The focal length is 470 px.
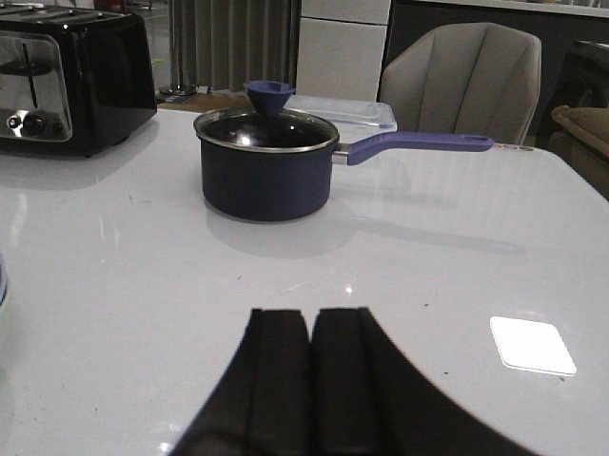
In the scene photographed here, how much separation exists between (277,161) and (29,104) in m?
0.37

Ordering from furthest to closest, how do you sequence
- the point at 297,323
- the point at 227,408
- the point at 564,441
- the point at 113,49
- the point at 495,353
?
the point at 113,49
the point at 495,353
the point at 564,441
the point at 297,323
the point at 227,408

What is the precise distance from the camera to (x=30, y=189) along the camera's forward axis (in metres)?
0.57

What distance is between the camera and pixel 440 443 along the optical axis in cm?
7.0

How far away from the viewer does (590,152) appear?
1.36 metres

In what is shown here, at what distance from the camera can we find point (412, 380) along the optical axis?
8.6cm

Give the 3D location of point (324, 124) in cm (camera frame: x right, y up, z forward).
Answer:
(2.9, 11.4, 57.9)

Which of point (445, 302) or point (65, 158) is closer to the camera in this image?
point (445, 302)

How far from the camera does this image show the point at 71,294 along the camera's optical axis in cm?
40.2

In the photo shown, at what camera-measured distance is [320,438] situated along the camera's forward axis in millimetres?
76

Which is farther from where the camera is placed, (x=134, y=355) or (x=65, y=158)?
(x=65, y=158)

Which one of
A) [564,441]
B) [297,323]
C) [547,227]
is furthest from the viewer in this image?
[547,227]

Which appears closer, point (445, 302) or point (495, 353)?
point (495, 353)

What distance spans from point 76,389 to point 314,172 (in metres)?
0.32

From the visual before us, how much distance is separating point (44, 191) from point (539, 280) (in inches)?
22.24

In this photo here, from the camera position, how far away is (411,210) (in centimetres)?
60.0

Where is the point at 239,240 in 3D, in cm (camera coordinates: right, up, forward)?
(-6.7, -2.6, 50.2)

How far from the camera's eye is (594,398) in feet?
1.12

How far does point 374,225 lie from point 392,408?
0.48m

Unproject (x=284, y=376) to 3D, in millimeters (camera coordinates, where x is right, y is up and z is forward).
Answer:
(-3, -30, 87)

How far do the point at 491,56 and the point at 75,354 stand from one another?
1.47 metres

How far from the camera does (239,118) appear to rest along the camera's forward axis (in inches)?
22.62

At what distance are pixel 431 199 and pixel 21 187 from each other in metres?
0.52
